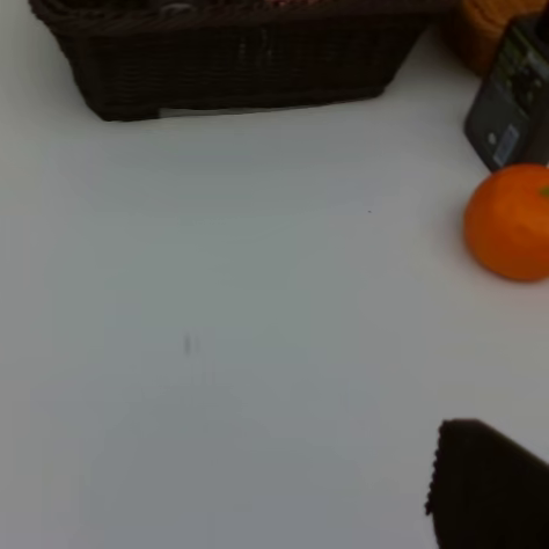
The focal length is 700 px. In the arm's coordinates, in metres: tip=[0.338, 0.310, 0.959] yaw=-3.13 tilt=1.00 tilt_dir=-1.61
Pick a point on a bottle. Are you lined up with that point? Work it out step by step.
Bottle: at (506, 126)
Where the gripper would land if it went straight down: below the image
Offset right in the image ≈ 0.239 m
Offset up in the image ≈ 0.315 m
Image right, in the arm's axes = (cos(yaw), sin(yaw)) = (cos(-3.13), sin(-3.13)) = (-1.000, -0.012)
Image up, in the arm's axes = (-sin(yaw), cos(yaw)) = (0.012, -1.000)
Move = offset right * image right + offset up * image up = 0.239 * (-1.000, -0.012) + 0.315 * (0.012, -1.000) = (-0.235, -0.318) m
Target = tip + move = (0.338, 0.310) + (-0.235, -0.318) = (0.103, -0.008) m
Length of the move = sqrt((-0.235)^2 + (-0.318)^2) = 0.395 m
Lined up (within 0.02 m)? 0.395 >= 0.02, so no
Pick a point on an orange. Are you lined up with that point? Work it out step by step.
Orange: at (506, 216)
Where the gripper would land if it went straight down: below the image
Offset right in the image ≈ 0.218 m
Offset up in the image ≈ 0.235 m
Image right, in the arm's axes = (cos(yaw), sin(yaw)) = (cos(-3.13), sin(-3.13)) = (-1.000, -0.012)
Image up, in the arm's axes = (-sin(yaw), cos(yaw)) = (0.012, -1.000)
Move = offset right * image right + offset up * image up = 0.218 * (-1.000, -0.012) + 0.235 * (0.012, -1.000) = (-0.215, -0.238) m
Target = tip + move = (0.338, 0.310) + (-0.215, -0.238) = (0.123, 0.072) m
Length of the move = sqrt((-0.215)^2 + (-0.238)^2) = 0.321 m
Lined up (within 0.02 m)? 0.321 >= 0.02, so no
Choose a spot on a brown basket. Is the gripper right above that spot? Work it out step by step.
Brown basket: at (331, 48)
Where the gripper would land if it went straight down: below the image
Offset right in the image ≈ 0.120 m
Offset up in the image ≈ 0.373 m
Image right, in the arm's axes = (cos(yaw), sin(yaw)) = (cos(-3.13), sin(-3.13)) = (-1.000, -0.012)
Image up, in the arm's axes = (-sin(yaw), cos(yaw)) = (0.012, -1.000)
Move = offset right * image right + offset up * image up = 0.120 * (-1.000, -0.012) + 0.373 * (0.012, -1.000) = (-0.116, -0.374) m
Target = tip + move = (0.338, 0.310) + (-0.116, -0.374) = (0.222, -0.064) m
Length of the move = sqrt((-0.116)^2 + (-0.374)^2) = 0.392 m
Lined up (within 0.02 m)? 0.392 >= 0.02, so no
